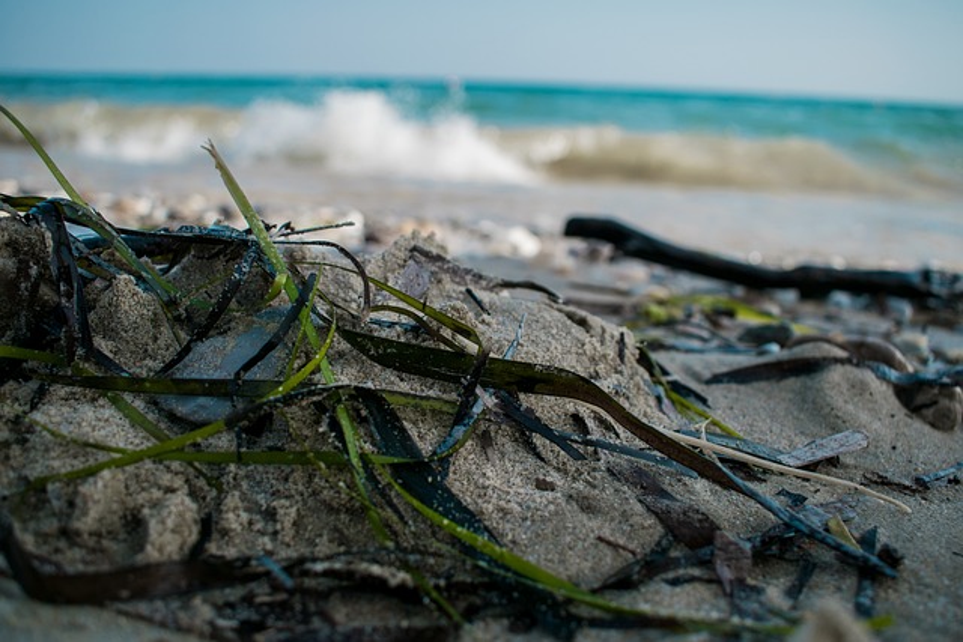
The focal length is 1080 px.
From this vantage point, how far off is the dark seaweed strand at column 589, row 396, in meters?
~0.362 m.
